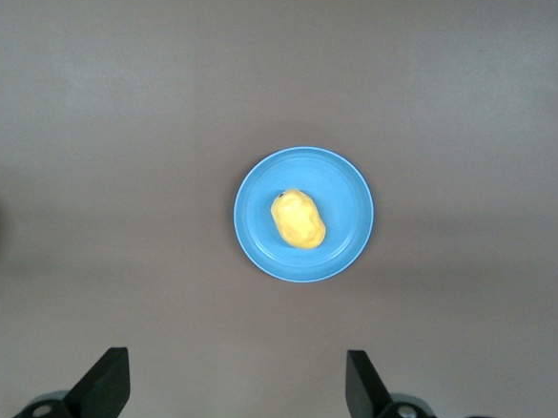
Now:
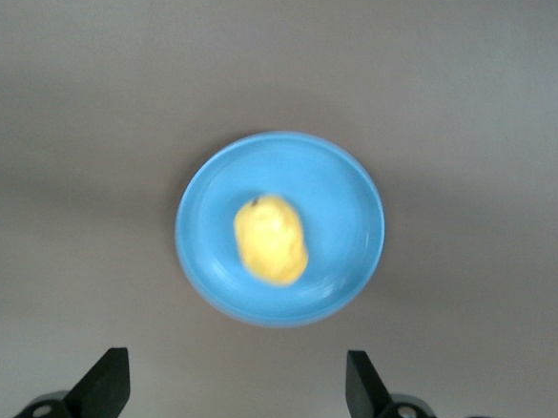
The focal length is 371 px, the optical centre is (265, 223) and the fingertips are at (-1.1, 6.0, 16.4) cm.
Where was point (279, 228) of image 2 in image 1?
[300, 205]
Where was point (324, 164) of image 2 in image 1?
[328, 167]
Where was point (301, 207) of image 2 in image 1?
[315, 197]
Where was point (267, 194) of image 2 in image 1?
[289, 189]
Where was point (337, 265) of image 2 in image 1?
[345, 234]
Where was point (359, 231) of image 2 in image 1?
[356, 208]
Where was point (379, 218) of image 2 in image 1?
[367, 195]
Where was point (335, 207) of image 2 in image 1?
[338, 194]
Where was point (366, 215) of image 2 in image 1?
[360, 196]
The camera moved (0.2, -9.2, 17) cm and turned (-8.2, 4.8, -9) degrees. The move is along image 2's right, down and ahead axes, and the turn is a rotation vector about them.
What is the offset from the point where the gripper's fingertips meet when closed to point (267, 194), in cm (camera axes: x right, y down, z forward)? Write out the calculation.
In image 1: (289, 189)
Lens distortion: small
Corrected for the turn = (289, 189) rotated by (8.2, -4.8, 9) degrees = (268, 137)
Shift in y = 137 - 194 = -57 px
Pixels from centre = 137 - 223 = -86 px
Depth = (focal length · move down - pixels from centre · move ahead) / shift = (371 · (-9.2) - (-86) · 17) / (-57) = (-3413.2 - (-1462)) / (-57) = -1951.2 / (-57) = 34.2 cm
Right of the camera = (x - centre x) · depth / focal length = (267 - 265) · 34.2 / 371 = 0.2 cm
Down from the camera = (y - centre y) · depth / focal length = (194 - 223) · 34.2 / 371 = -2.7 cm
From the fingertips = (right, down, depth) - fingertips = (0.2, -2.7, 34.2) - (-1.1, 6.0, 16.4) = (1.3, -8.7, 17.8) cm
Between the fingers? no
